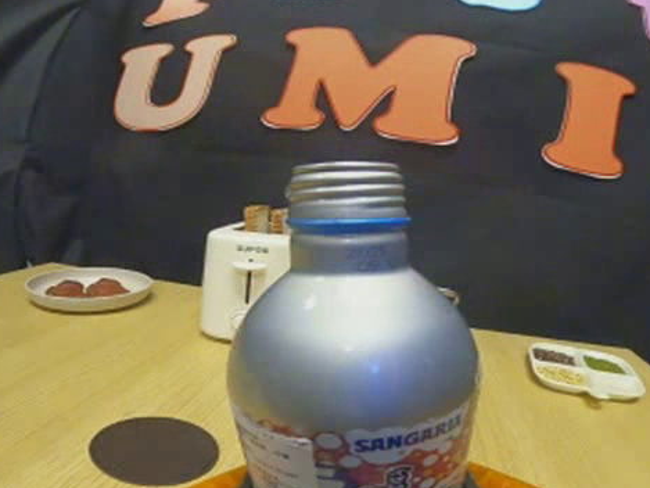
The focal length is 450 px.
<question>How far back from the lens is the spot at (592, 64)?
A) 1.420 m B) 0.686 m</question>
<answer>B</answer>
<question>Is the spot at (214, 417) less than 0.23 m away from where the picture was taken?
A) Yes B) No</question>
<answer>B</answer>
